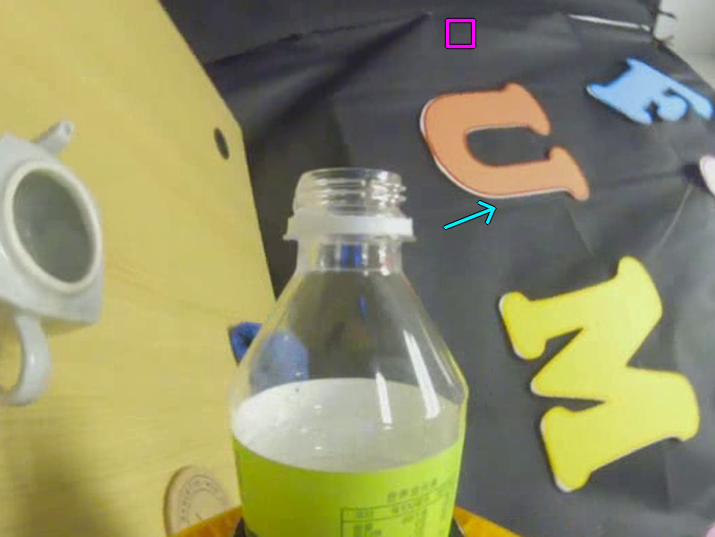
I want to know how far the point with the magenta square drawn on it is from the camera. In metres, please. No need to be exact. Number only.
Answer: 1.01
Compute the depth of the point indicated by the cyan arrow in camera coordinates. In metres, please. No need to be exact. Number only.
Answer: 0.76
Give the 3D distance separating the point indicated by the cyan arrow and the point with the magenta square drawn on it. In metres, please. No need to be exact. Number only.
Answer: 0.64
